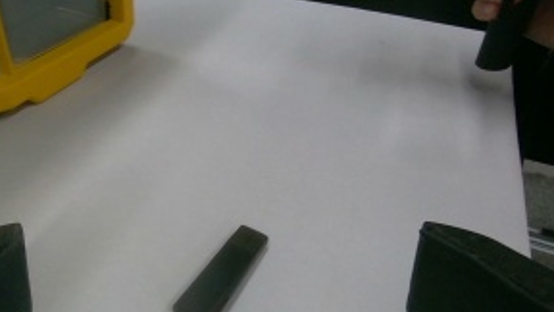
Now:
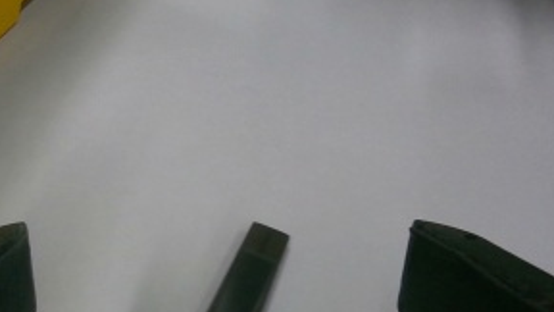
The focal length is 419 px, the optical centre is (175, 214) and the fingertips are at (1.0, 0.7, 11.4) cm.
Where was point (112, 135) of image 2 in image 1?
[141, 159]
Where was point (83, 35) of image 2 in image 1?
[130, 90]
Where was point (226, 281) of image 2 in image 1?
[214, 259]
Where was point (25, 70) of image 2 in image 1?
[82, 109]
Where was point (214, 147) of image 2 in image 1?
[218, 174]
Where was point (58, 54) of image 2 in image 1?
[109, 101]
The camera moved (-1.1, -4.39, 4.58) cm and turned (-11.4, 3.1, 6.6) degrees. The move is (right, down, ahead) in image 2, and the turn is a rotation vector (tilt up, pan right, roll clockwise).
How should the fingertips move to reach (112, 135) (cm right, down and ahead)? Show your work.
In image 1: (141, 159)
Lens distortion: small
Without the rotation = (141, 159) rotated by (11.4, -3.1, -6.6) degrees = (104, 76)
Shift in y = 76 - 135 = -59 px
Pixels from centre = 76 - 214 = -138 px
Depth = (focal length × move down - pixels from centre × move ahead) / shift = (419 × (-4.39) - (-138) × 4.58) / (-59) = (-1839.41 - (-632.04)) / (-59) = -1207.37 / (-59) = 20.5 cm
Right of the camera = (x - centre x) × depth / focal length = (112 - 175) × 20.5 / 419 = -3.1 cm
Down from the camera = (y - centre y) × depth / focal length = (135 - 214) × 20.5 / 419 = -3.9 cm
From the fingertips = (right, down, depth) - fingertips = (-3.1, -3.9, 20.5) - (1.0, 0.7, 11.4) = (-4.1, -4.6, 9.1) cm
Would the fingertips close on that exact spot? no
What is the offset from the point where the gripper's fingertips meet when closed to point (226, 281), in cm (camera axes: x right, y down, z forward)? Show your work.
In image 1: (214, 259)
Lens distortion: small
Without the rotation = (214, 259) rotated by (11.4, -3.1, -6.6) degrees = (191, 172)
Shift in y = 172 - 281 = -109 px
Pixels from centre = 172 - 214 = -42 px
Depth = (focal length × move down - pixels from centre × move ahead) / shift = (419 × (-4.39) - (-42) × 4.58) / (-109) = (-1839.41 - (-192.36)) / (-109) = -1647.05 / (-109) = 15.1 cm
Right of the camera = (x - centre x) × depth / focal length = (226 - 175) × 15.1 / 419 = 1.8 cm
Down from the camera = (y - centre y) × depth / focal length = (281 - 214) × 15.1 / 419 = 2.4 cm
From the fingertips = (right, down, depth) - fingertips = (1.8, 2.4, 15.1) - (1.0, 0.7, 11.4) = (0.8, 1.7, 3.7) cm
Would the fingertips close on that exact spot? no
